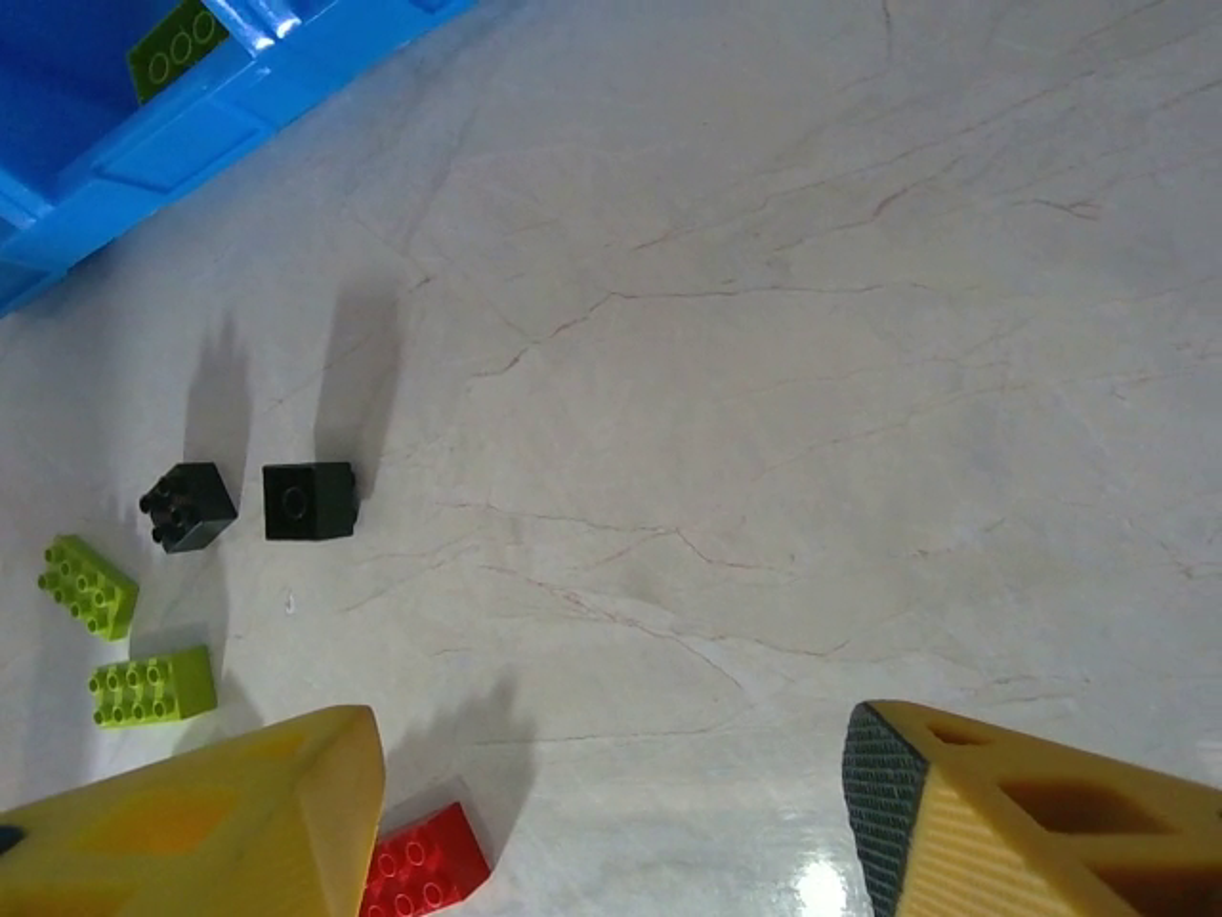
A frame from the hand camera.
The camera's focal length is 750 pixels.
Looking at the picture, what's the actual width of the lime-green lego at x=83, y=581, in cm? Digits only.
3.0
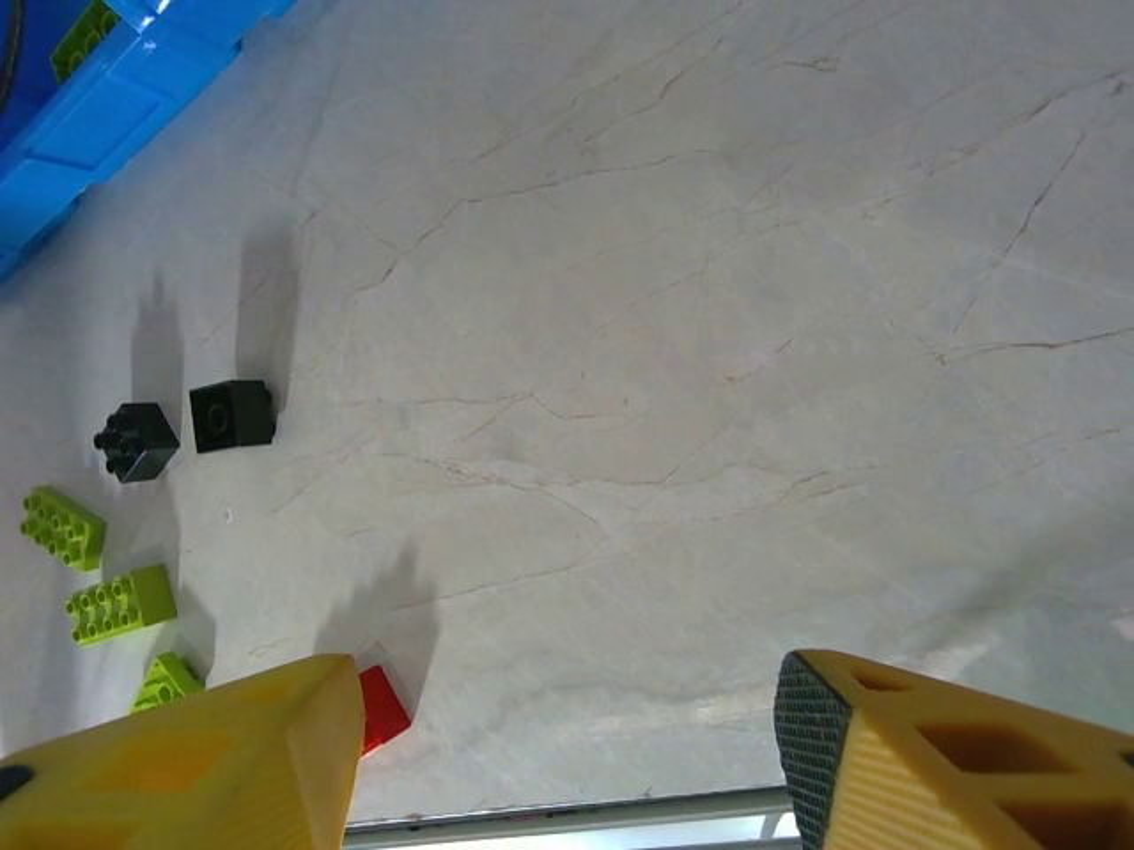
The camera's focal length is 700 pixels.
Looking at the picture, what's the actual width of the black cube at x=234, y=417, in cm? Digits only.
3.7
